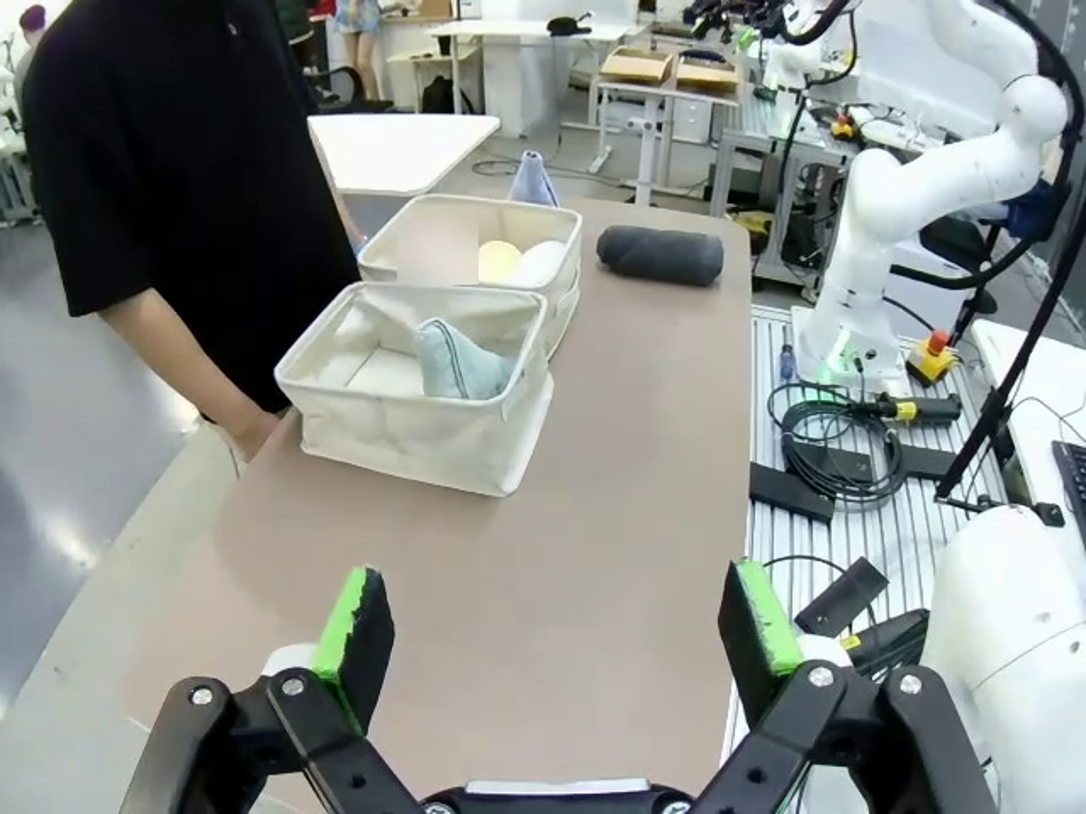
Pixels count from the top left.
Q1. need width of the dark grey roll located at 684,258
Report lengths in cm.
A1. 8.6 centimetres

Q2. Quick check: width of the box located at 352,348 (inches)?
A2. 12.9 inches

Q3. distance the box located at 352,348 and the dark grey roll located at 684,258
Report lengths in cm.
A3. 54.2 centimetres

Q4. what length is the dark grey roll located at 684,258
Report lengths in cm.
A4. 20.9 centimetres

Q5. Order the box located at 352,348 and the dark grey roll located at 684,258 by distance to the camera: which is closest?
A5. the box

